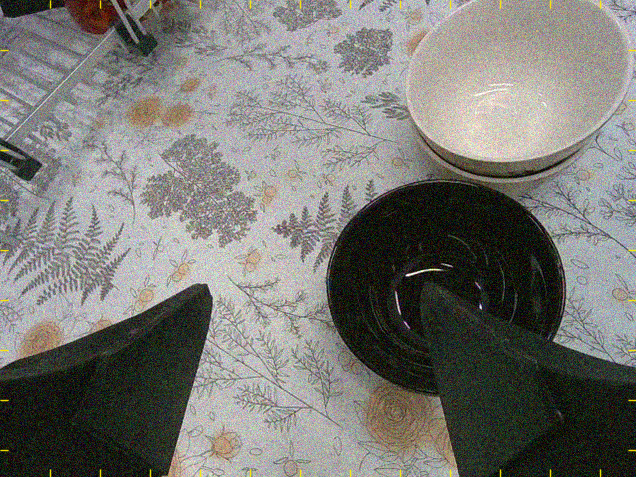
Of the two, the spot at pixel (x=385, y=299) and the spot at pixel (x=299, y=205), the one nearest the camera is the spot at pixel (x=385, y=299).
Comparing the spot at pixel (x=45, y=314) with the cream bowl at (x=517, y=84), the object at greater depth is the spot at pixel (x=45, y=314).
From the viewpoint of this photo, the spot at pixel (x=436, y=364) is 5.1 in away.
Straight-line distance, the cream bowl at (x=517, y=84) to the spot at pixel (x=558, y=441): 10.2 in.
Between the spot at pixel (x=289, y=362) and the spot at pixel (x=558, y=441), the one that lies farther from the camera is the spot at pixel (x=289, y=362).
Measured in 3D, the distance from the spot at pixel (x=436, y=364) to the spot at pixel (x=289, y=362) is 6.3 in.
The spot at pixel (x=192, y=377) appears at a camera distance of 5.0 in.
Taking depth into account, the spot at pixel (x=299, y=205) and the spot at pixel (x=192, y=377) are 8.1 in apart.
